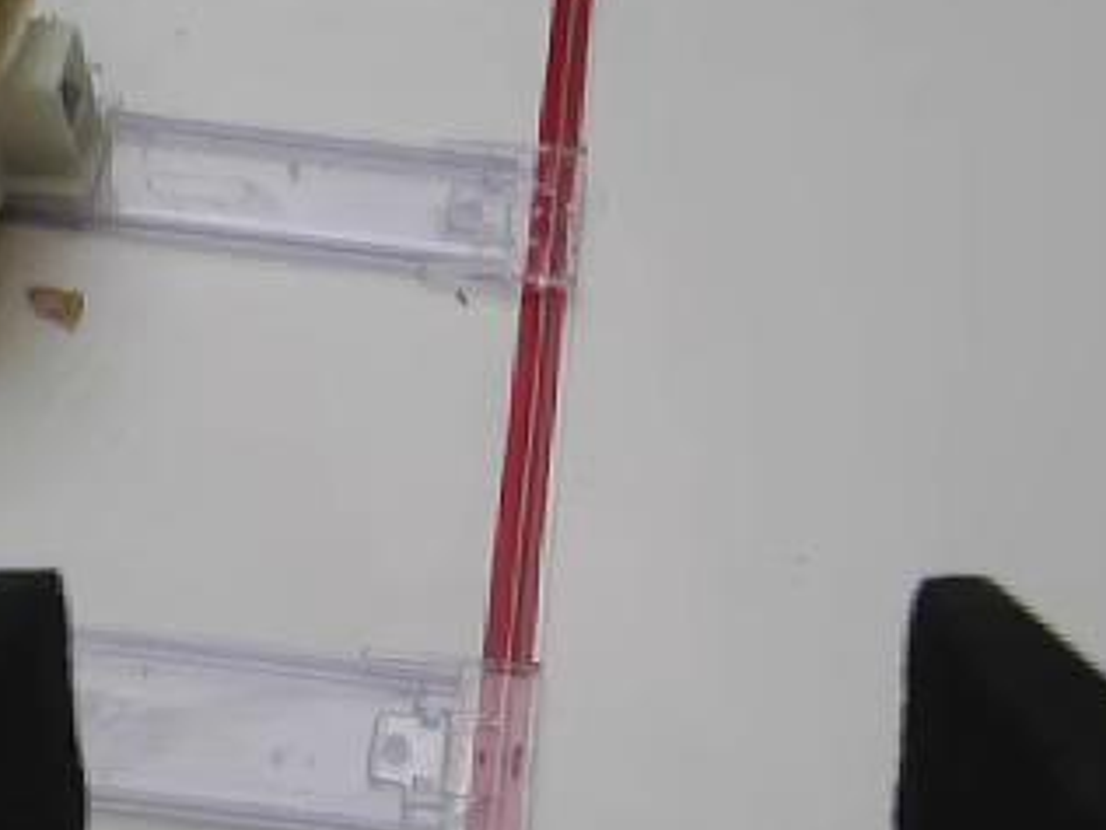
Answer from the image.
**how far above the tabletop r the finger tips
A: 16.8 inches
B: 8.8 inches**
B

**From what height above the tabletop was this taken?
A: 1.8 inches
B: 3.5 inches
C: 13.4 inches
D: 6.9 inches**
C

